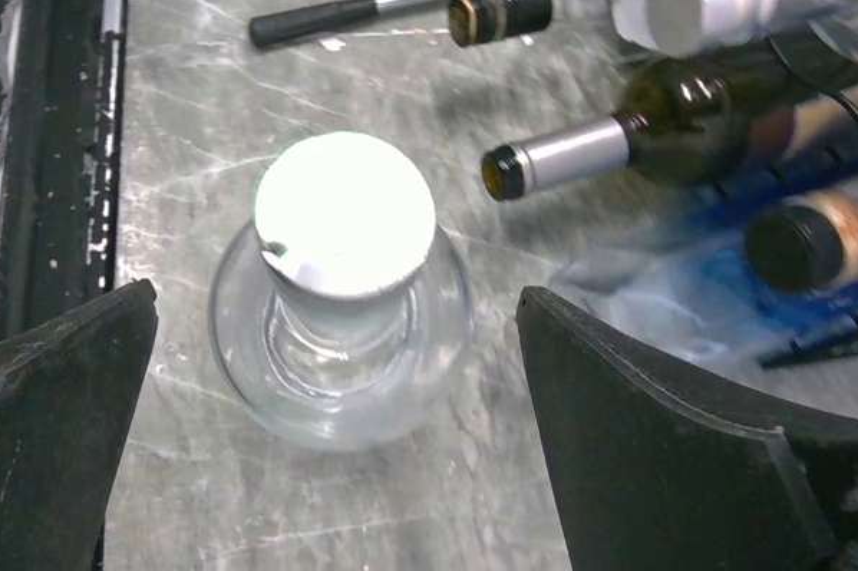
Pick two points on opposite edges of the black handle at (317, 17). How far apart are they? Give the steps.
True size ≈ 8.1 cm
Edge pixels: (249, 35), (374, 4)
Size in the image = √((374 - 249)² + (35 - 4)²) = 129 px
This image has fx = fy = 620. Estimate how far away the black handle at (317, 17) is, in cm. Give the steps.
Depth = focal length × true size / size in the image = 620 × 8.1 / 129 = 38.9 cm
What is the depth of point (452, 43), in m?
0.397
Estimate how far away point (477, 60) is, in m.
0.394
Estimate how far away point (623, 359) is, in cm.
9.6
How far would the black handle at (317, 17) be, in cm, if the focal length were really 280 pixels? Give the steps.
Depth = focal length × true size / size in the image = 280 × 8.1 / 129 = 17.6 cm
